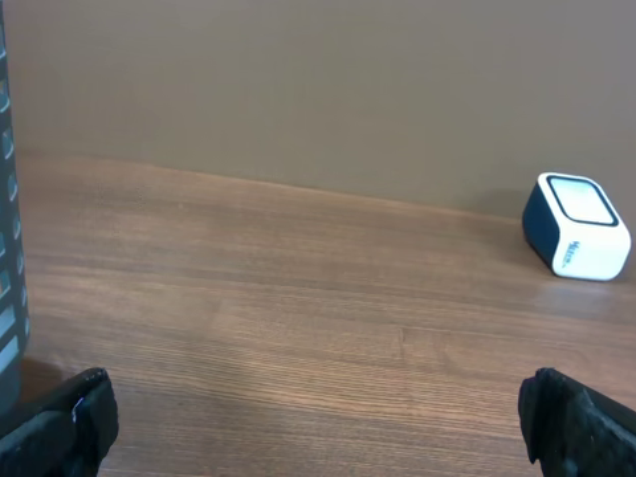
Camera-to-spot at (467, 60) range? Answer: 0.526 meters
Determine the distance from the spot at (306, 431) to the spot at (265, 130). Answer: 0.416 meters
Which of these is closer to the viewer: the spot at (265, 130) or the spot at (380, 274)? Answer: The spot at (380, 274)
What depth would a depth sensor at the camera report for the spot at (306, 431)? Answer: 0.280 meters
